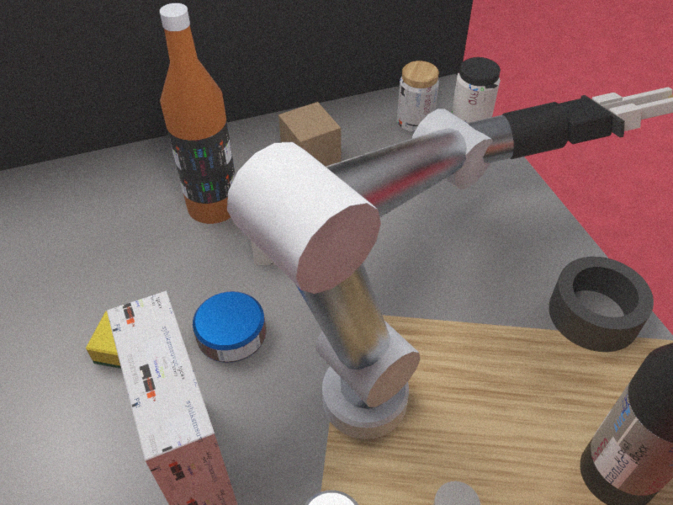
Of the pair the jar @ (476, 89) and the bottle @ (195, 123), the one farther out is the jar.
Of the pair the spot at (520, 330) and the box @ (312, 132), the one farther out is the box @ (312, 132).
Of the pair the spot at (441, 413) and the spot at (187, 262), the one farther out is the spot at (187, 262).
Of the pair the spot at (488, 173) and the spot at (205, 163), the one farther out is the spot at (488, 173).
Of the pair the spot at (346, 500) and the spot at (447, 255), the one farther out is the spot at (447, 255).
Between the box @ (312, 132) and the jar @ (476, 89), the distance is 26.0 cm.
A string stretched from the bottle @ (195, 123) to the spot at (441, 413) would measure 44.7 cm.
